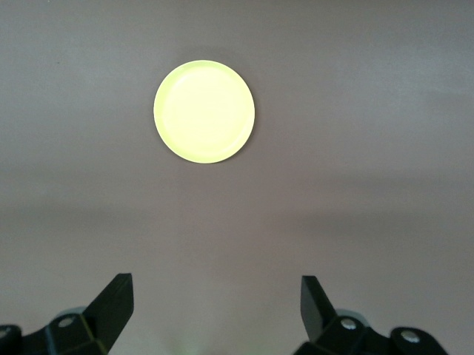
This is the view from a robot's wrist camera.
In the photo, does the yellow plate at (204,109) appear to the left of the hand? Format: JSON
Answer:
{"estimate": true}
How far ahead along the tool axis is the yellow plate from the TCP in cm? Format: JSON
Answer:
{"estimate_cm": 39.4}
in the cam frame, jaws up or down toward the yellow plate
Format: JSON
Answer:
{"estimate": "up"}
